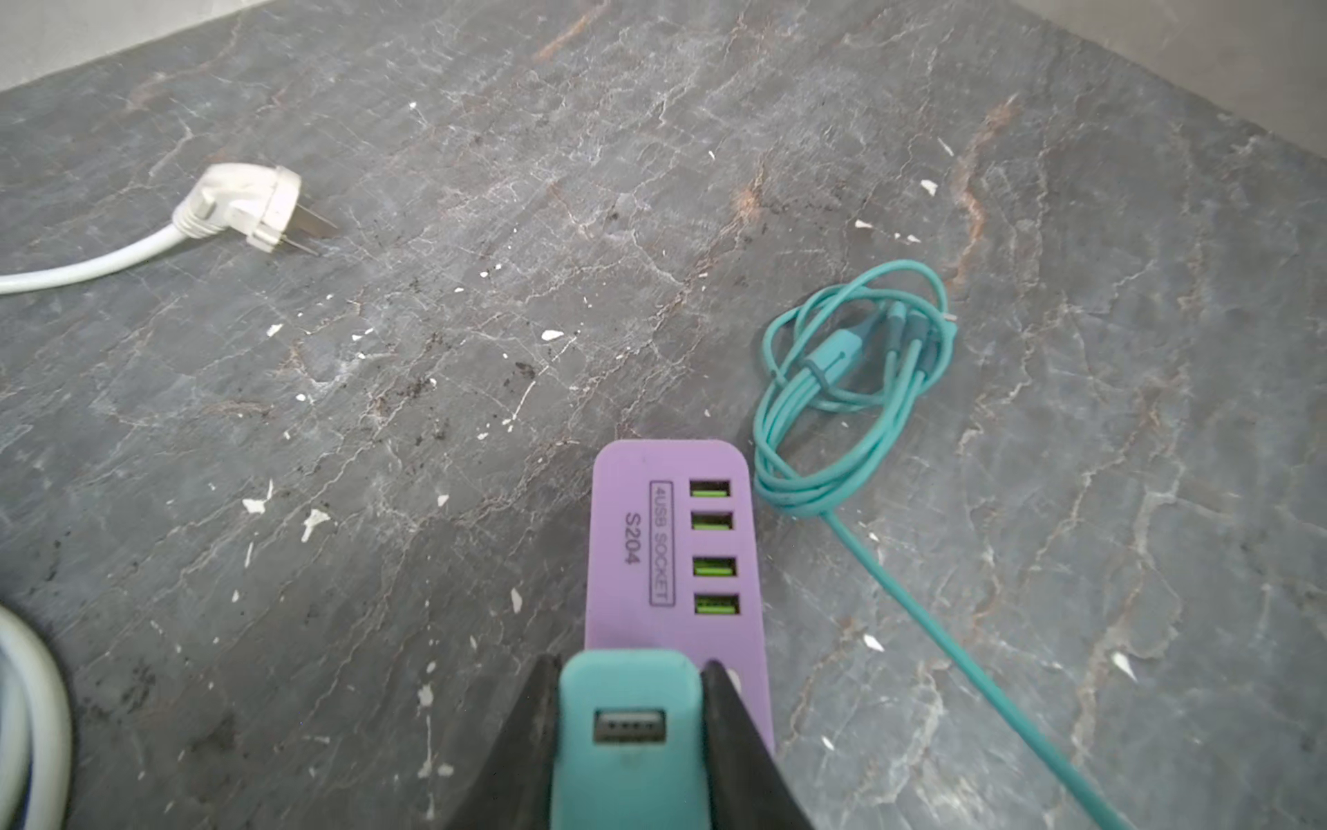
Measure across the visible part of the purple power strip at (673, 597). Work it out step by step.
True size ≈ 4.7 cm
Edge pixels: (587, 605), (759, 590)
Size in pixels = √((759 - 587)² + (605 - 590)²) = 173 px
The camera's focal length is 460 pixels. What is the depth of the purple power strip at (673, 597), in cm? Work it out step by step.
Depth = focal length × true size / size in pixels = 460 × 4.7 / 173 = 12.5 cm
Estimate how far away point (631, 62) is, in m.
0.288
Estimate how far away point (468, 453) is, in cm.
18.1
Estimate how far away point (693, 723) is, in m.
0.079
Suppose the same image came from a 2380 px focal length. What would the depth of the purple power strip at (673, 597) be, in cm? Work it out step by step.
Depth = focal length × true size / size in pixels = 2380 × 4.7 / 173 = 64.7 cm
